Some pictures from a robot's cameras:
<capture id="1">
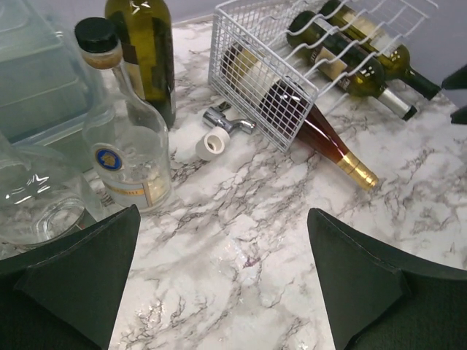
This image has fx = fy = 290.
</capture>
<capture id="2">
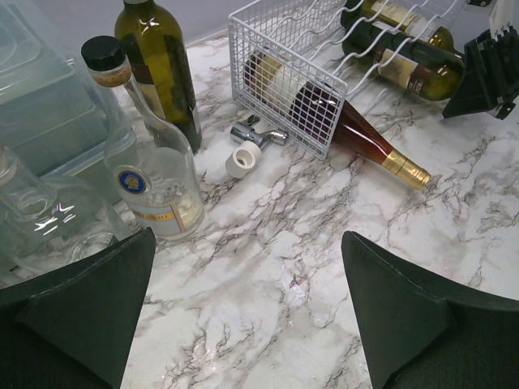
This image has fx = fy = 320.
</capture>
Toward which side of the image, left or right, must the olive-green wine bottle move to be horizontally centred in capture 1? Left
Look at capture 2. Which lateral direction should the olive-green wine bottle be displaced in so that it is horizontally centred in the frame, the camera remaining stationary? Right
